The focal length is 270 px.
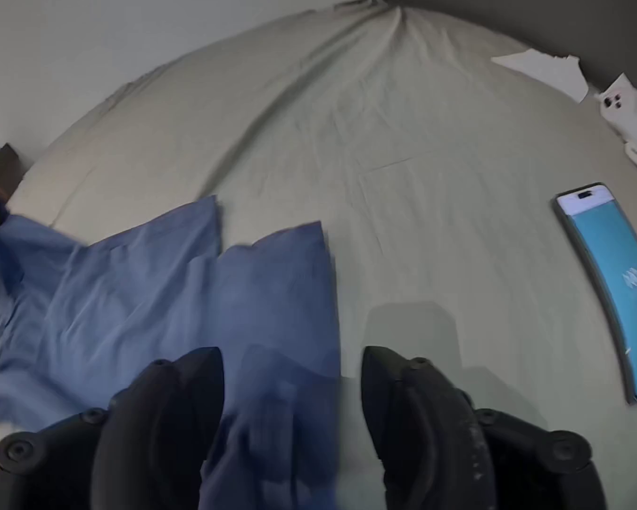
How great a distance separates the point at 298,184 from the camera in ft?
0.669

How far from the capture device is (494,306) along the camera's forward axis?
127mm

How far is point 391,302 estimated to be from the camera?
0.470ft

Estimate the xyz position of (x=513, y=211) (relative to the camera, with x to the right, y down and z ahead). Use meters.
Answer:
(0.134, -0.027, 0.151)

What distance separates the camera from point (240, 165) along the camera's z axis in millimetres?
235

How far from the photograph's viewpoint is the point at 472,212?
0.158 meters

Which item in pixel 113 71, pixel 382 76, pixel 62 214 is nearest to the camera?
pixel 382 76

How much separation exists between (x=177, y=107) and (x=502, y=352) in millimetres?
539

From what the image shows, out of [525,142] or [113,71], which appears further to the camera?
[113,71]

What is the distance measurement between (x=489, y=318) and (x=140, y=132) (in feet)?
1.776

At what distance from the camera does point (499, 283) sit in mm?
132

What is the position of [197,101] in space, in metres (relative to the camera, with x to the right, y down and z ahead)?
(-0.201, -0.256, 0.368)

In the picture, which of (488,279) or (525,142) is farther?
(525,142)

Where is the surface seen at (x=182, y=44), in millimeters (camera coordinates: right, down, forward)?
(-584, -915, 819)

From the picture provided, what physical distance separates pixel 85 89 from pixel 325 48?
4.356ft

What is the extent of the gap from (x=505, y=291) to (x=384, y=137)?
15.5 cm

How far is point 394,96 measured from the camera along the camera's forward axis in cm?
24.2

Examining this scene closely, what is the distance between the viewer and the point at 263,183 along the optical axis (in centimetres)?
21.4

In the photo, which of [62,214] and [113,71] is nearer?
[62,214]

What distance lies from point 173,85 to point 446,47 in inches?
23.24

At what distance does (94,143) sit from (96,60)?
82.0cm

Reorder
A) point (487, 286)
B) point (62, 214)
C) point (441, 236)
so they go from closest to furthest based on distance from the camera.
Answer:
1. point (487, 286)
2. point (441, 236)
3. point (62, 214)

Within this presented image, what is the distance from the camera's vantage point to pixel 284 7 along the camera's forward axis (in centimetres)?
79.5
